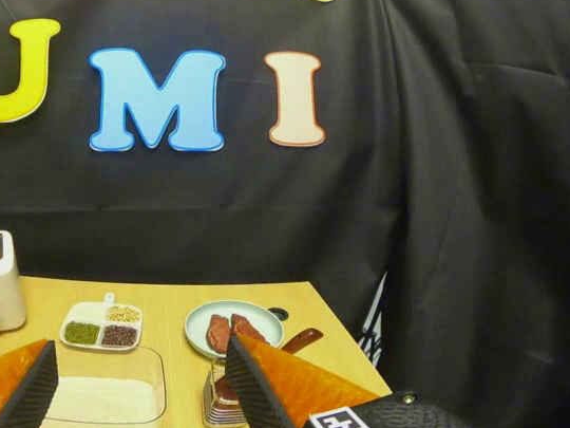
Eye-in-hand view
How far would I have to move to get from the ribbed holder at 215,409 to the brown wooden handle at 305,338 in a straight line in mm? about 163 millimetres
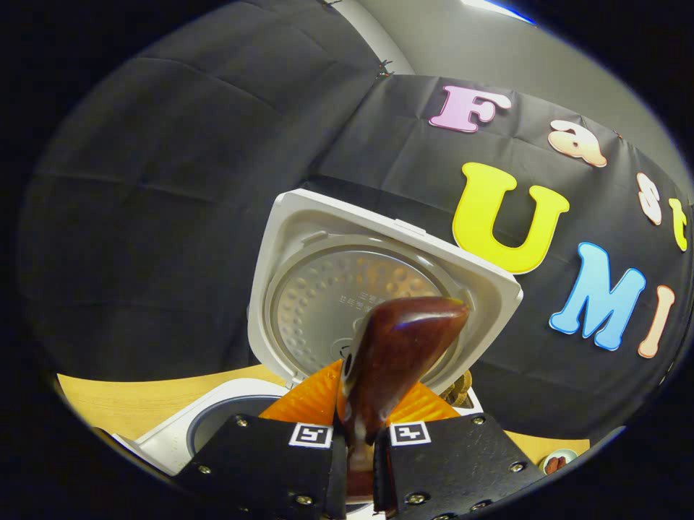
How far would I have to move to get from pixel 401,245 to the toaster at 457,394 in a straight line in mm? about 295 millimetres
